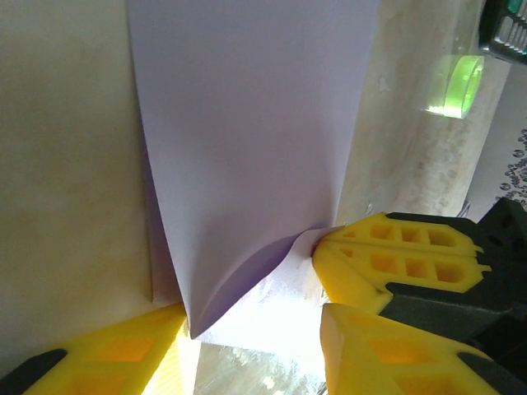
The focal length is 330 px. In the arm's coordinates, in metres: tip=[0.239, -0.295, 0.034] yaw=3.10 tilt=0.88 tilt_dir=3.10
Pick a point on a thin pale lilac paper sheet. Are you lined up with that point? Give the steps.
Thin pale lilac paper sheet: pixel (249, 84)
Where the gripper would land if lowered straight down: (216, 289)
Offset right in the picture ≈ 0.016 m
Offset up in the picture ≈ 0.061 m
Picture right, in the arm's axes = (cos(yaw), sin(yaw)) = (cos(3.10), sin(3.10)) = (-0.999, 0.042)
Picture up, in the arm's axes = (-sin(yaw), cos(yaw)) = (-0.042, -0.999)
Move = offset right * picture right + offset up * picture up = 0.016 * (-0.999, 0.042) + 0.061 * (-0.042, -0.999) = (-0.019, -0.060) m
Goal = tip + move = (0.239, -0.295) + (-0.019, -0.060) = (0.220, -0.355) m
Length of the move = sqrt((-0.019)^2 + (-0.060)^2) = 0.063 m
Lined up (within 0.02 m)? 0.063 >= 0.02, so no
